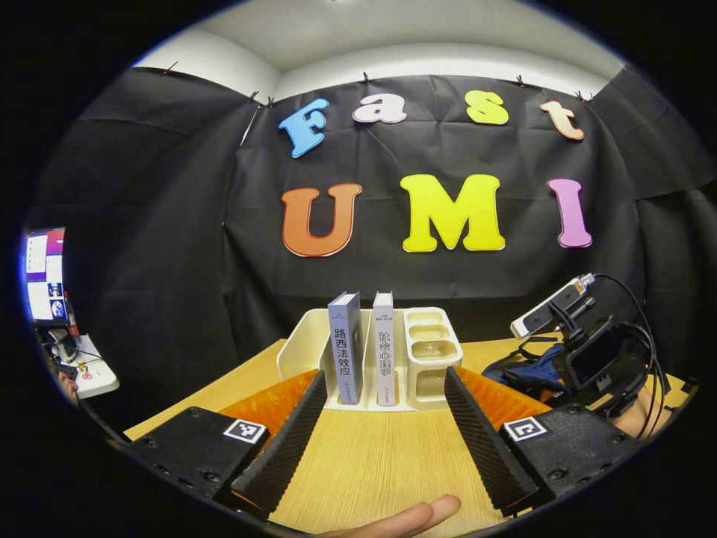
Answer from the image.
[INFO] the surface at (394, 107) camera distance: 71.0 cm.
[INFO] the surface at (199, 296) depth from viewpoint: 73.2 cm.
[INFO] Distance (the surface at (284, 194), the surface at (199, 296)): 53.1 cm.
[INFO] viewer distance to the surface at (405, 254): 71.3 cm.
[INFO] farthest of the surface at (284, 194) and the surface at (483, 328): The surface at (284, 194).
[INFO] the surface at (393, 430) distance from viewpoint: 29.1 cm.
